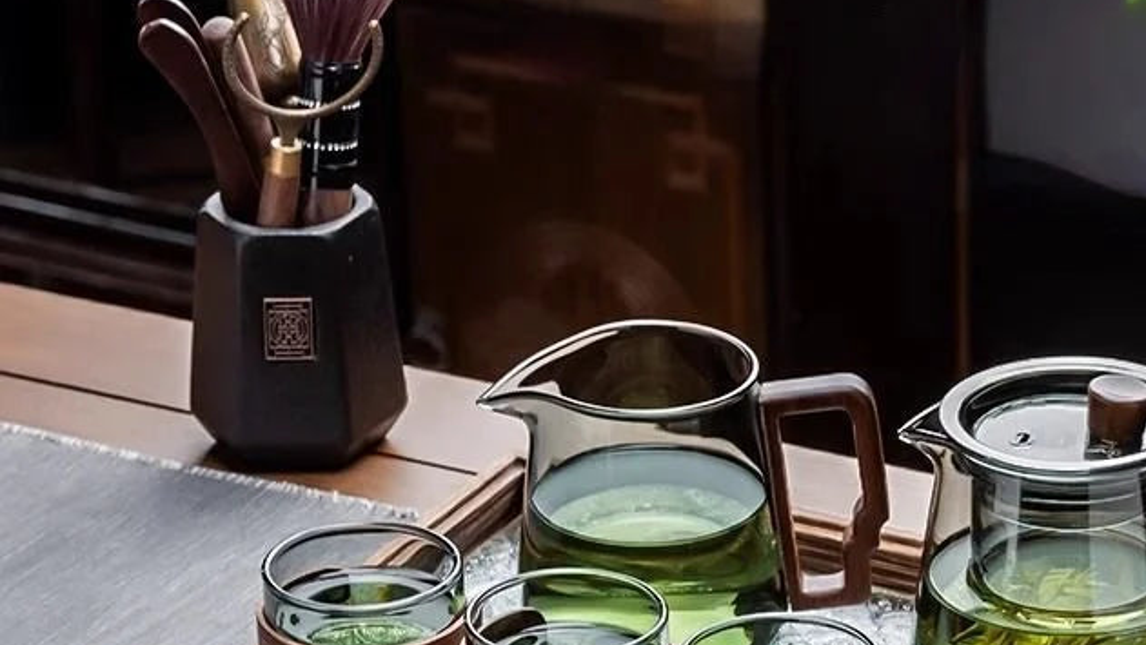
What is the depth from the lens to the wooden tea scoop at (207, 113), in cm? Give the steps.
Opposite edges: (150, 14), (255, 216)
Physical size across the view ≈ 8.9 cm
Apparent size = √((255 − 150)² + (216 − 14)²) = 228 px
Focal length ≈ 6200 px
Distance = focal length × physical size / apparent size = 6200 × 8.9 / 228 = 242.0 cm
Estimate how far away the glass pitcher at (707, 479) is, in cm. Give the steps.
Opposite edges: (478, 402), (877, 405)
Physical size across the view ≈ 14.0 cm
Apparent size = √((877 − 478)² + (405 − 402)²) = 399 px
Distance = focal length × physical size / apparent size = 6200 × 14.0 / 399 = 217.5 cm
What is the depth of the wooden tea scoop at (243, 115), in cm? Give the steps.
Opposite edges: (211, 19), (264, 166)
Physical size across the view ≈ 6.1 cm
Apparent size = √((264 − 211)² + (166 − 19)²) = 156 px
Distance = focal length × physical size / apparent size = 6200 × 6.1 / 156 = 242.4 cm
